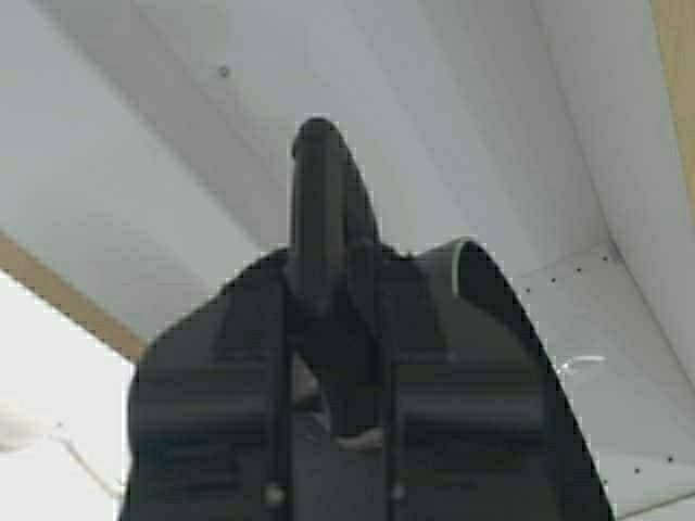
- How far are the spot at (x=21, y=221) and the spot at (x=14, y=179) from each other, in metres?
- 0.05 metres.
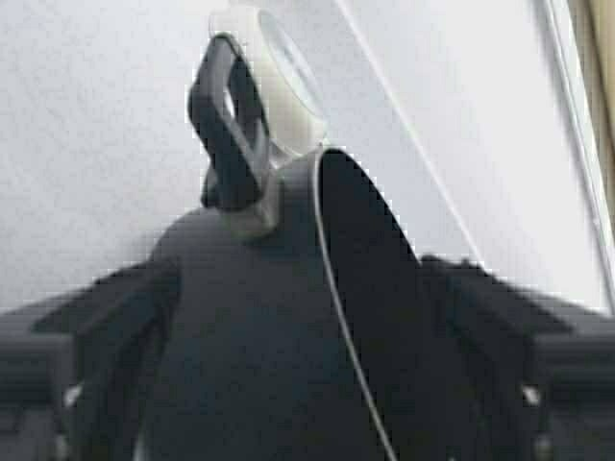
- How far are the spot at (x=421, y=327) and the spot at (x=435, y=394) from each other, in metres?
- 0.05 metres.
